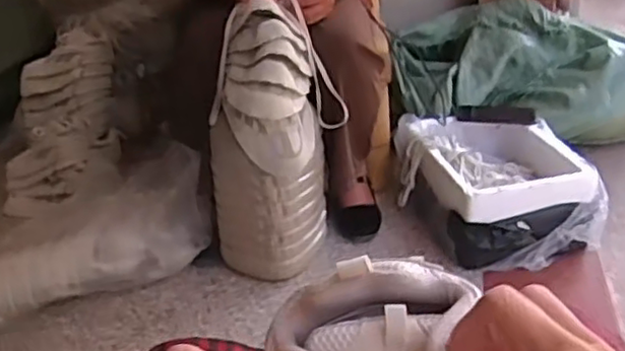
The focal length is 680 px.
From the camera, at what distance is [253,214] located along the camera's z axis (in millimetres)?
1201

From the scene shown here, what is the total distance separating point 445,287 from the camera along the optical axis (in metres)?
0.351

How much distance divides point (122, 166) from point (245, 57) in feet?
2.276

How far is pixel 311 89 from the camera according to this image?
3.866ft

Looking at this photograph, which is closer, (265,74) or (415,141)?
(265,74)

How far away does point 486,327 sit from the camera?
0.296m

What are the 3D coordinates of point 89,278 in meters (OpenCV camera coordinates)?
(-0.400, 0.186, 1.213)

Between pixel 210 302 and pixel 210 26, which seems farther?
pixel 210 26

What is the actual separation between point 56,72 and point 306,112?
2.445 feet

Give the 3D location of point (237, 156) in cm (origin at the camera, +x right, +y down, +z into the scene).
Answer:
(-12.8, -3.2, 115.2)

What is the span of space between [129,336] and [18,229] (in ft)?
1.111

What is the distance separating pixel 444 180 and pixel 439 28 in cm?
61.4

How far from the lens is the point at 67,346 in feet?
3.788

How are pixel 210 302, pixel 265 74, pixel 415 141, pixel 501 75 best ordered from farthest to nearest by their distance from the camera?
pixel 501 75, pixel 415 141, pixel 210 302, pixel 265 74

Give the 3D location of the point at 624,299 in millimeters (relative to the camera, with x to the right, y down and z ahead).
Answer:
(540, 215, 1189)

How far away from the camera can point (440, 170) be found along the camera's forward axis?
4.267 feet

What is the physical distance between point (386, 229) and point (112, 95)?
813mm

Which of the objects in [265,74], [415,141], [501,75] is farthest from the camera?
[501,75]

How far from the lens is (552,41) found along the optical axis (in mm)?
1618

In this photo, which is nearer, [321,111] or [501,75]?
[321,111]

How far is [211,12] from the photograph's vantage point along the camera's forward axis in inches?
55.37

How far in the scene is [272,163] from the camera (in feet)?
3.699

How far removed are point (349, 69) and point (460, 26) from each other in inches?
26.29
